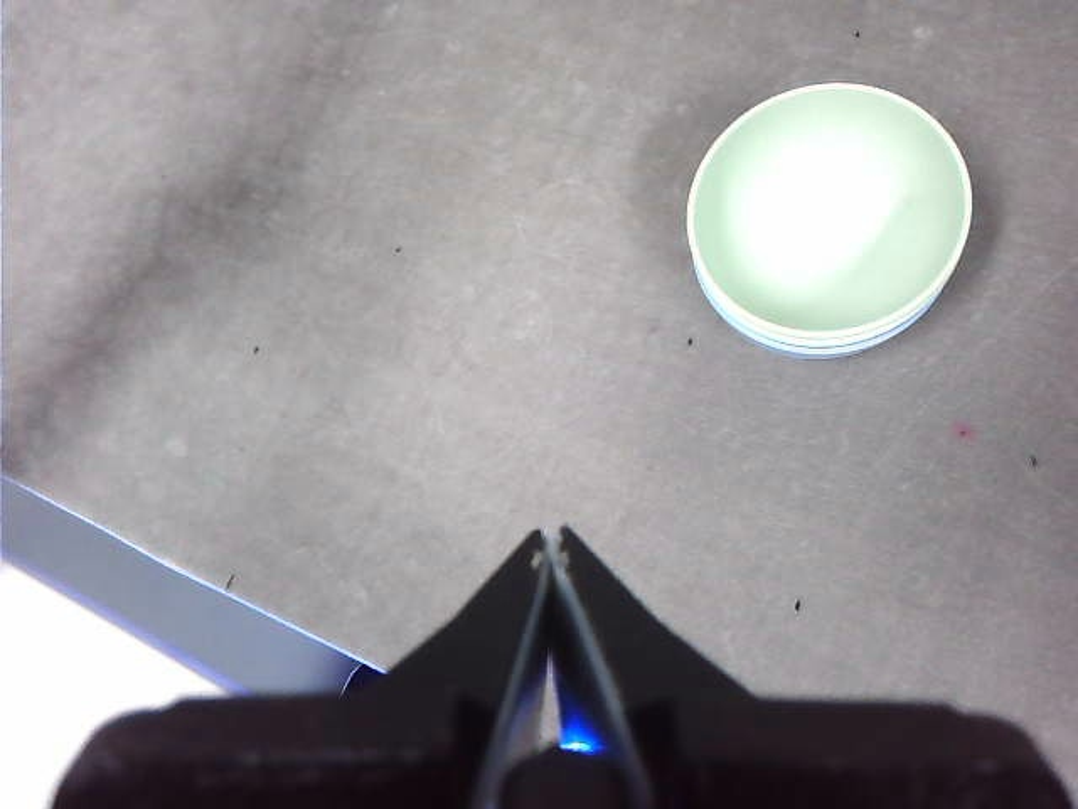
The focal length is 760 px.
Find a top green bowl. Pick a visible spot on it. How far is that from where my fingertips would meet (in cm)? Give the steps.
Where the fingertips would meet: at (551, 548), depth ~ 13.4 cm
Top green bowl: at (832, 198), depth ~ 43.6 cm
Ahead = object depth - fingertip depth = 43.6 - 13.4 = 30.2 cm
Right of the fingertips ~ 16.1 cm
Down from the fingertips ~ -14.3 cm
Total distance = sqrt(ahead**2 + right**2 + down**2) = sqrt(30.2**2 + 16.1**2 + (-14.3)**2) = 37.1 cm
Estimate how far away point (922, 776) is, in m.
0.053
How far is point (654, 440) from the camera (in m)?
0.458
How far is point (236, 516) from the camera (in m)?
0.503
